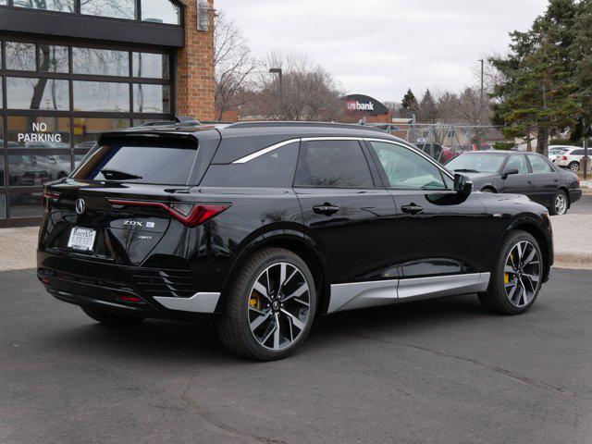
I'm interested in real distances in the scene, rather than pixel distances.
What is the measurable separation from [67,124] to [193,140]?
978 centimetres

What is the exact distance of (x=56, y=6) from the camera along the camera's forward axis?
46.1 feet

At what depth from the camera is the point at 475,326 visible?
7008mm

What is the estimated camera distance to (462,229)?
275 inches

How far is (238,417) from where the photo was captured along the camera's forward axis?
175 inches

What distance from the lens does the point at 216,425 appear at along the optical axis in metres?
4.32

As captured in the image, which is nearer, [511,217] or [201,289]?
[201,289]

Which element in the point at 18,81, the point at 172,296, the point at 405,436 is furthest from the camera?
the point at 18,81

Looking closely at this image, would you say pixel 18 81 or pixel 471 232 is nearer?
pixel 471 232

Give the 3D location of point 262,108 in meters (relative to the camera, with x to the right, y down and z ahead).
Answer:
(-2.06, -6.92, 49.50)

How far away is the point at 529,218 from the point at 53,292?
4.32 m

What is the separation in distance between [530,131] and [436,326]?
34387 millimetres

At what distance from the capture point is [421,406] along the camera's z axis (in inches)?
186

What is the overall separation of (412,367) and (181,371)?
157 centimetres

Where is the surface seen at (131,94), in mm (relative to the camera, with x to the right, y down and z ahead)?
(-3127, -2422, 15430)

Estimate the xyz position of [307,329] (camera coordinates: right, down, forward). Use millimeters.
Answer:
(83, 777, 5840)

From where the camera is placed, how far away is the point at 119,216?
5359 millimetres

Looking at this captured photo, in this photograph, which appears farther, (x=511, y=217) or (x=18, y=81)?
(x=18, y=81)

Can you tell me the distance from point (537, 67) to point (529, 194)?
67.6ft

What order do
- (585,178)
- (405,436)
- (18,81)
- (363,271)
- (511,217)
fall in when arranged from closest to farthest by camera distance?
(405,436)
(363,271)
(511,217)
(18,81)
(585,178)

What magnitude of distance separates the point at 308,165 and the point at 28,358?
8.03 feet

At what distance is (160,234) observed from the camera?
5.24 meters

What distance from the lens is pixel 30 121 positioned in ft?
46.8
